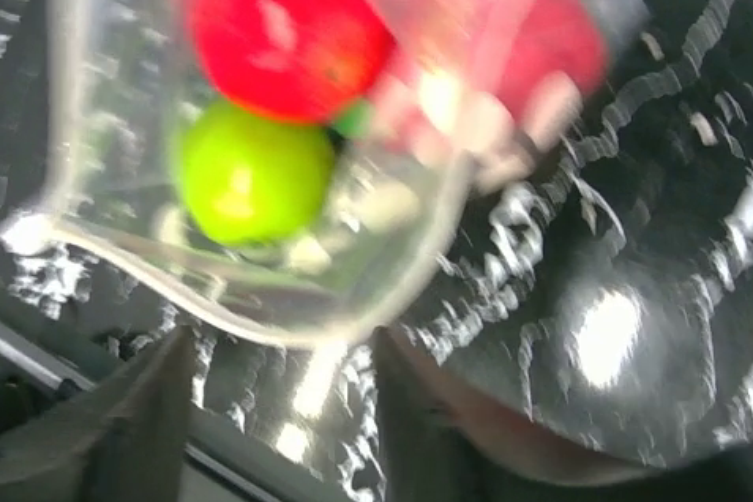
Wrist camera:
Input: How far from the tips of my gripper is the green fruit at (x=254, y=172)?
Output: 15.1 centimeters
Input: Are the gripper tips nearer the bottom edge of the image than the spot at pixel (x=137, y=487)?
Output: No
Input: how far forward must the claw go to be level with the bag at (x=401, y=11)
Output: 13.8 centimeters
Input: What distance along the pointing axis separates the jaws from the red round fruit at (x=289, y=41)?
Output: 13.1 centimeters
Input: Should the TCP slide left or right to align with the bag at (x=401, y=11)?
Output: Right
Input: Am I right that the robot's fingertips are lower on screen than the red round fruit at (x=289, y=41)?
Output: Yes
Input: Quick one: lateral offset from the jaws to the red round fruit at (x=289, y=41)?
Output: Right: 0.2 centimeters
